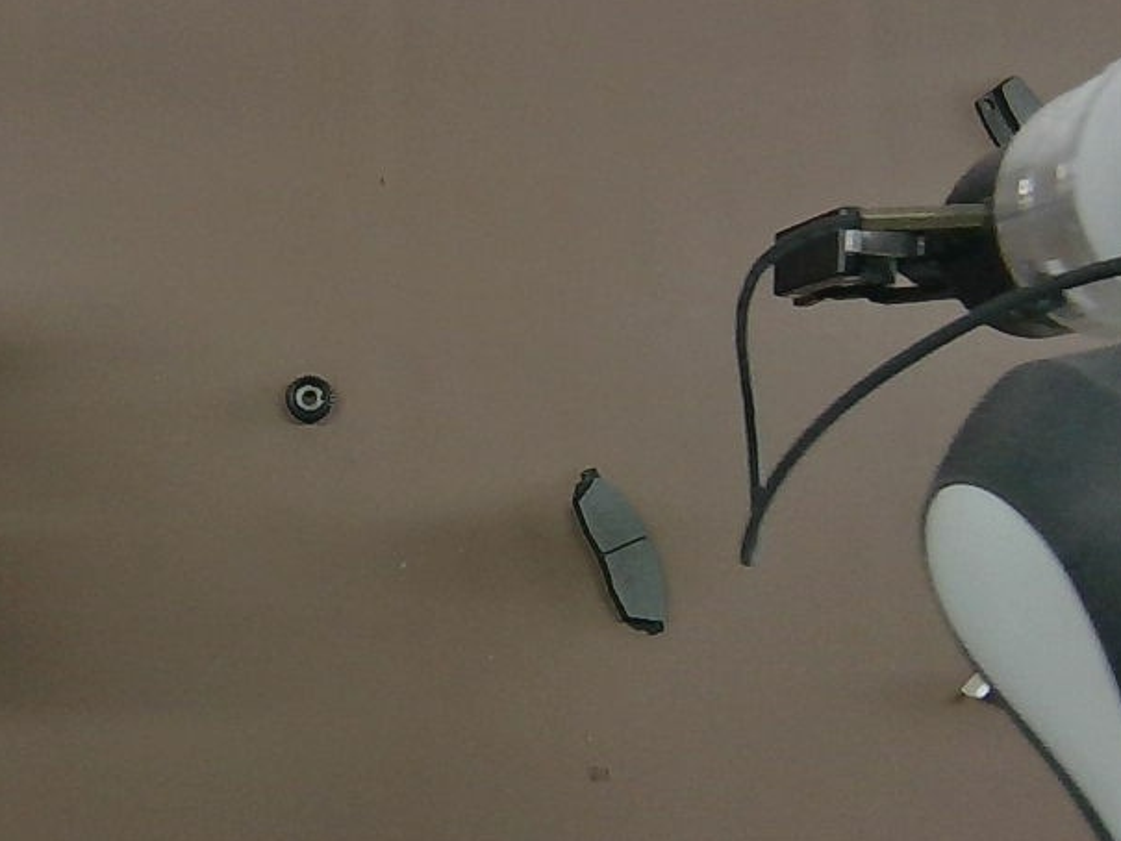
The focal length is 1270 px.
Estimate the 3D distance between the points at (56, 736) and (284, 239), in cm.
37.4
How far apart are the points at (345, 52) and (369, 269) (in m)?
0.16
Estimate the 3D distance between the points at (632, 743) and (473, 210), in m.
0.38
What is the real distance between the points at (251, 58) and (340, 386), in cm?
25.0
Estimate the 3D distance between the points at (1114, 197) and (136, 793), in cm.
70.3
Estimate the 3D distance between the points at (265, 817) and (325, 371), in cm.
30.4
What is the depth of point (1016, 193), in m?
0.31
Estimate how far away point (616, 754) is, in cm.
85.1
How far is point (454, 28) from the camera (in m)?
0.92
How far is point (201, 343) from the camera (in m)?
0.89
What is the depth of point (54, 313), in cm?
88.9
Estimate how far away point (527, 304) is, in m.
0.89
